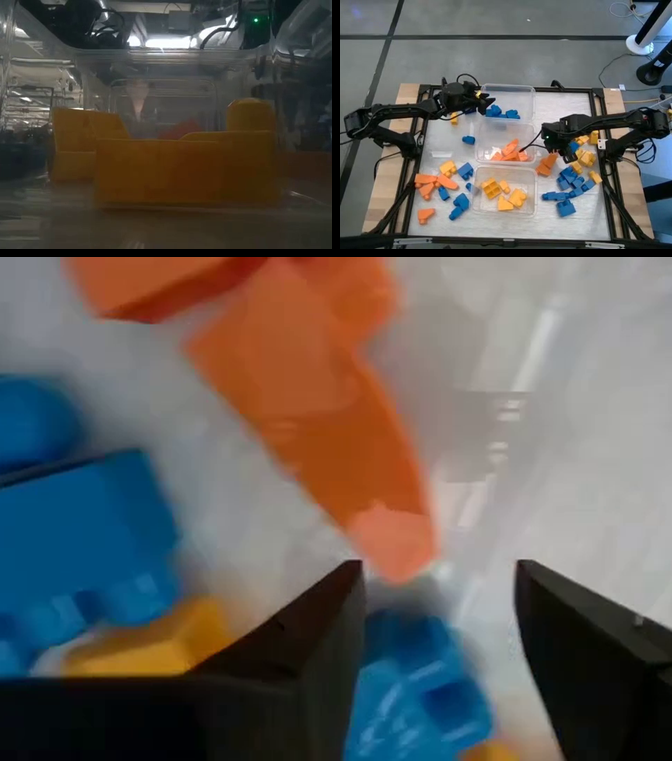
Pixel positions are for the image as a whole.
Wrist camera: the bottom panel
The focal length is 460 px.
the blue block near (417, 691) relative to the jaws, all three axes please
Answer: Left 0.3 cm, down 6.7 cm and forward 3.8 cm
What two moves in the plane at right angles to the fingers would put the TCP in line with the orange block near (327, 411)?
Answer: Left 3.1 cm and up 3.6 cm
How far must you still advance to be level with the orange block near (327, 411)?
Answer: 3.8 cm
